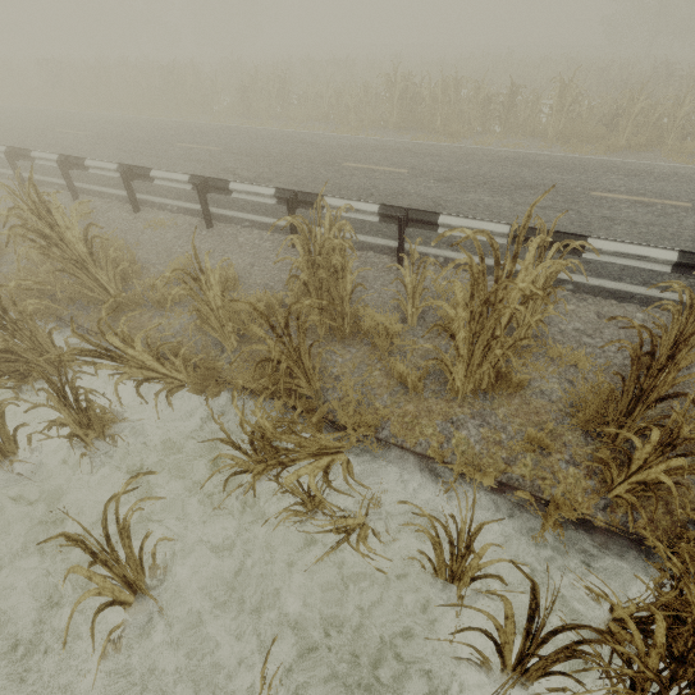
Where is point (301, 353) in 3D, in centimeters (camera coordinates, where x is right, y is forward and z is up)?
(-44, 403, -5)

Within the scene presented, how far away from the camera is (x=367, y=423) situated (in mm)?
4155

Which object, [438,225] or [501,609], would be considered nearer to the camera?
[501,609]

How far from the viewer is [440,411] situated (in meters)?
4.25

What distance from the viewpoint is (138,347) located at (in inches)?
158

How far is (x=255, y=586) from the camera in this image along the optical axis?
3807 mm

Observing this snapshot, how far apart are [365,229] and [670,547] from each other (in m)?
6.01

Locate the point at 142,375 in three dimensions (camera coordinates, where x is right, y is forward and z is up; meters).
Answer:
(-2.09, 4.33, -0.27)

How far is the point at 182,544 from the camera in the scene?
4138 mm

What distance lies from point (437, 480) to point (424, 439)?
398mm

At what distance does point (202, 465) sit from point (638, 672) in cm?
412

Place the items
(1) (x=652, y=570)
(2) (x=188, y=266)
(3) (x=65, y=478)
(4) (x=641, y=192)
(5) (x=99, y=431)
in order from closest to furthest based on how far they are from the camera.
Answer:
(1) (x=652, y=570) → (5) (x=99, y=431) → (3) (x=65, y=478) → (2) (x=188, y=266) → (4) (x=641, y=192)

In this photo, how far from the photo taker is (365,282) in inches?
247

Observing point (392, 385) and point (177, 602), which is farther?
point (392, 385)

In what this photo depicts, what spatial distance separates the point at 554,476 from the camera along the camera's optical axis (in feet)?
12.1

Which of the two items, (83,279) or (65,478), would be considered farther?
(83,279)

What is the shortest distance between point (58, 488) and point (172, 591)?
6.30 ft

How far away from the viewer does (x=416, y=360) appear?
483 cm

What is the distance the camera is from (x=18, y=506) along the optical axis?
4.55 metres

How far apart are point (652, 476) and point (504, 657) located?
154cm

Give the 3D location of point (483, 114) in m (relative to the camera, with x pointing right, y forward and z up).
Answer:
(4.83, 13.89, 8.30)

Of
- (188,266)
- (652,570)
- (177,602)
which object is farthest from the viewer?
(188,266)

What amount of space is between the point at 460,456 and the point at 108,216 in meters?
8.68
